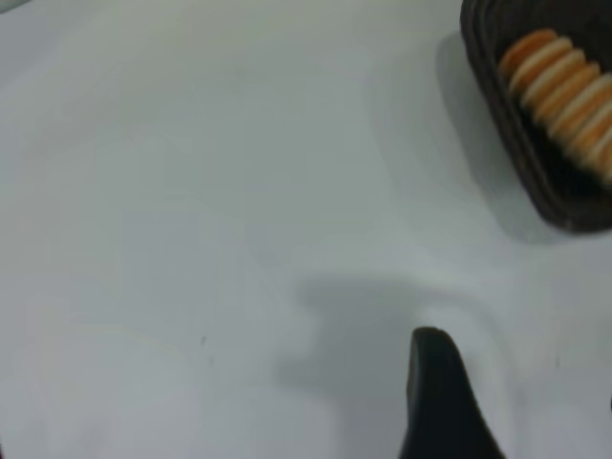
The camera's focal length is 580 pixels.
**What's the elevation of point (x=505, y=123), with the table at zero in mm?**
79

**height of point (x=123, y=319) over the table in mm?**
0

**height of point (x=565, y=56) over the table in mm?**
52

